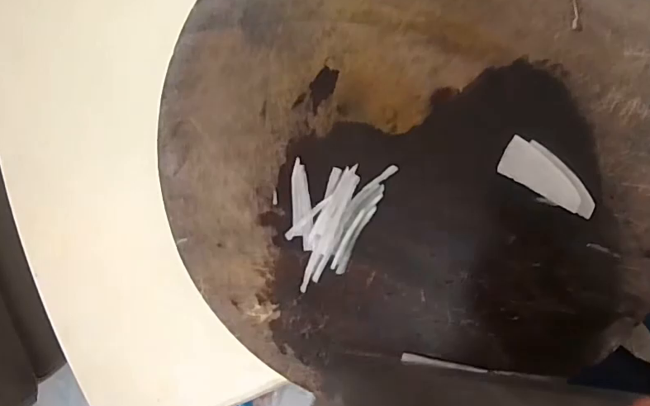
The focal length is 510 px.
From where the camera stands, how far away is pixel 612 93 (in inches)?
8.56

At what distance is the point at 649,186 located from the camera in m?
0.211

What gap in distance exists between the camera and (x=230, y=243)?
0.929ft

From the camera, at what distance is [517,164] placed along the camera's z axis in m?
0.230

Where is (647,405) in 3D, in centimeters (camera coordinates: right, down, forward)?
(12.9, 8.6, 16.6)

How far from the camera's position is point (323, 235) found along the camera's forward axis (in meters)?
0.261

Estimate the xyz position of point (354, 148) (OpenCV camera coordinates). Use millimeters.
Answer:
(15, -28, 260)

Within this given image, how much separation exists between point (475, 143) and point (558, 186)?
0.152 feet

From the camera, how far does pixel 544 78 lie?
23.0 centimetres

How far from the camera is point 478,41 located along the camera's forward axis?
241 mm

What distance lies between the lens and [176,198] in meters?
0.294

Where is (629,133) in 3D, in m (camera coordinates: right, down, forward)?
(0.147, -0.035, 0.215)

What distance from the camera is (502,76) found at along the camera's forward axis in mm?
237
